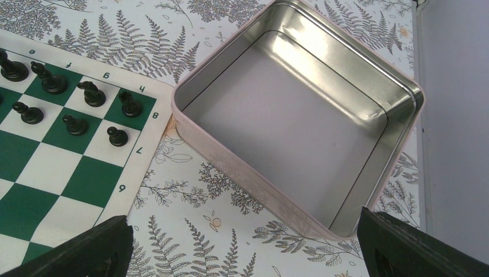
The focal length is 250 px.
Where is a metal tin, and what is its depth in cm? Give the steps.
Location: (296, 108)
Opposite edges: (244, 189), (355, 39)
Apparent span = √((355 − 244)² + (189 − 39)²) = 187 px
Physical span ≈ 19.1 cm
Distance from the camera = focal length × physical span ÷ apparent span = 250 × 19.1 ÷ 187 = 25.5 cm
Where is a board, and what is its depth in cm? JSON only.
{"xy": [72, 176], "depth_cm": 21.0}
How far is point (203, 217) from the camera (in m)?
0.220
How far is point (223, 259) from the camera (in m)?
0.211
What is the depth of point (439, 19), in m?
0.375
